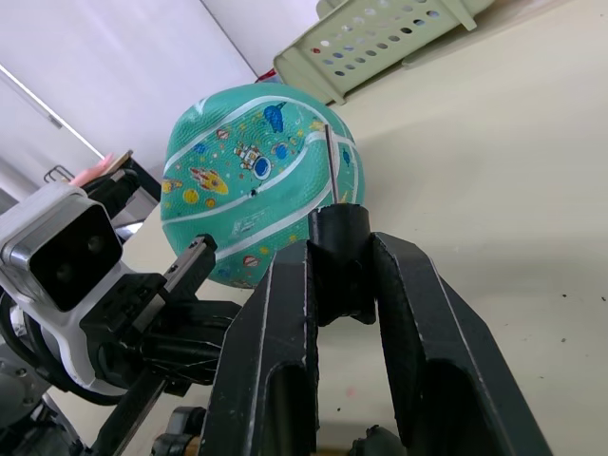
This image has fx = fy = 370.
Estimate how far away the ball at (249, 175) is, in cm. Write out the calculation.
Real size ≈ 16.1 cm
Endpoints: (168, 239), (331, 111)
Size in pixels = √((331 − 168)² + (239 − 111)²) = 207 px
Depth = focal length × real size ÷ size in pixels = 370 × 16.1 ÷ 207 = 28.8 cm
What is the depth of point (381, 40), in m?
0.47
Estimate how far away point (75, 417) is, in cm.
39.8
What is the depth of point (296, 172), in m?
0.24
